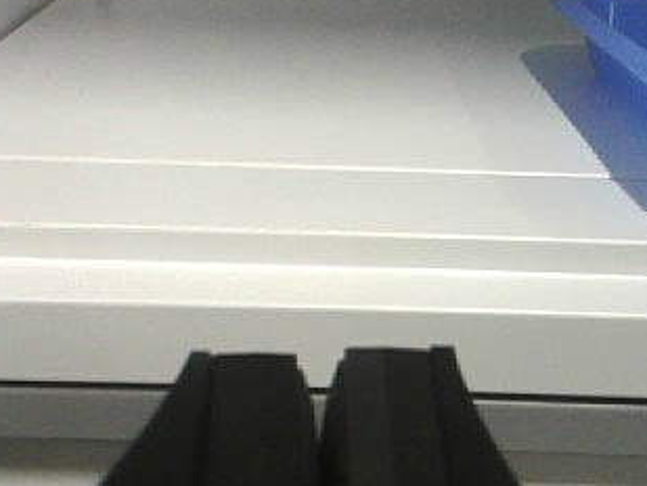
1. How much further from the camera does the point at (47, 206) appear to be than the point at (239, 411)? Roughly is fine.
193 mm.
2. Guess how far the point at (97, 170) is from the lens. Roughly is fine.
334 mm.
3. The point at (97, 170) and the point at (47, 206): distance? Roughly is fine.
34 mm.
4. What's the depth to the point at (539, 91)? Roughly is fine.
435 mm.
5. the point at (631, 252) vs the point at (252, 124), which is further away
The point at (252, 124).
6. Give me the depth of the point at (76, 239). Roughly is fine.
287 mm.
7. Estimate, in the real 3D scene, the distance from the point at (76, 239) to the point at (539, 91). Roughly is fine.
227 mm.
